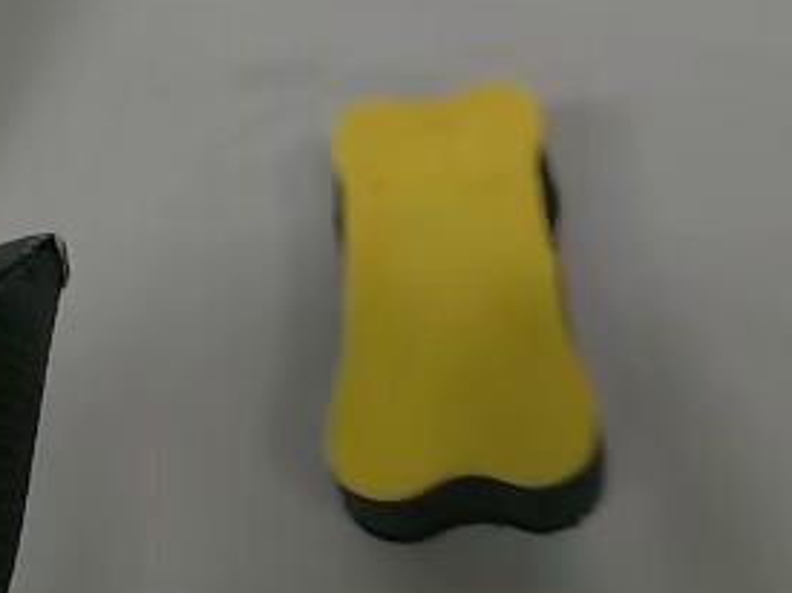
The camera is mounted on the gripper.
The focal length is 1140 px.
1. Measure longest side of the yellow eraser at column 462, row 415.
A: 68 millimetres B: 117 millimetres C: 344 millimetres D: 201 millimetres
A: 68 millimetres
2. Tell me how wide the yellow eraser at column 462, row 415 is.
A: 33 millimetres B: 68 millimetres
A: 33 millimetres
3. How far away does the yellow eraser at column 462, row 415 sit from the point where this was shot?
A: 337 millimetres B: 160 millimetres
B: 160 millimetres
